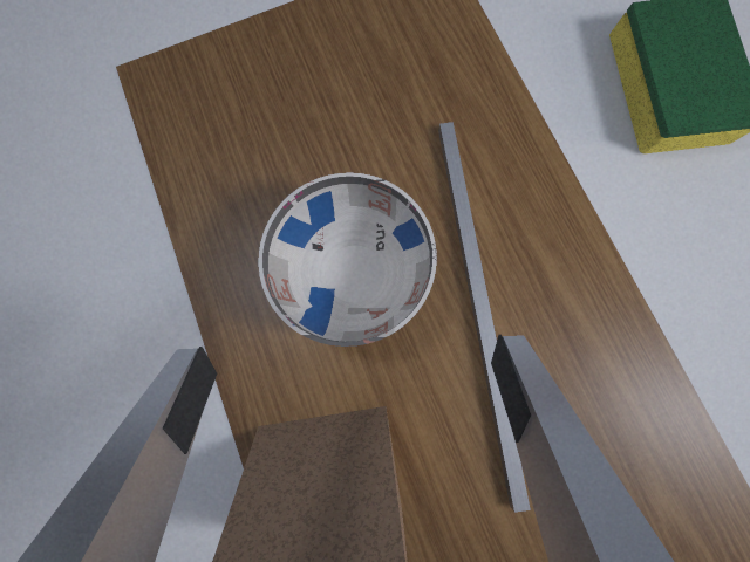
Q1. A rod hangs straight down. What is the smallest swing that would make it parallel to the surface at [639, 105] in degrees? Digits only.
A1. 0

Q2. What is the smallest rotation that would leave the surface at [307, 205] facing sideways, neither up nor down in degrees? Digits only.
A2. 15

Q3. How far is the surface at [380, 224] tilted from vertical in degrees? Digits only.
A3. 38

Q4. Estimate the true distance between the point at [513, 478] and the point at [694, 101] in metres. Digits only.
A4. 0.250

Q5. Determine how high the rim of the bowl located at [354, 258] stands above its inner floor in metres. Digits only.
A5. 0.046

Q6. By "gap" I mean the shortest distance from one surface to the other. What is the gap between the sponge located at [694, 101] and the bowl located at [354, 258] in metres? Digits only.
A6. 0.162

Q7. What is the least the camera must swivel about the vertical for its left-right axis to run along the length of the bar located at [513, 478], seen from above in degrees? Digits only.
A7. 82

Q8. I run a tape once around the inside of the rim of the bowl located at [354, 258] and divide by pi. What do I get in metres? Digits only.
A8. 0.087

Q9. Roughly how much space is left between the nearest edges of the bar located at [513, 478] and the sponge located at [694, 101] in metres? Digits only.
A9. 0.120

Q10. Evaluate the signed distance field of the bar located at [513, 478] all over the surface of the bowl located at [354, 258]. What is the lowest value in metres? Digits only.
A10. 0.034

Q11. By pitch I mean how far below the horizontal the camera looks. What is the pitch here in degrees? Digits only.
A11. 80

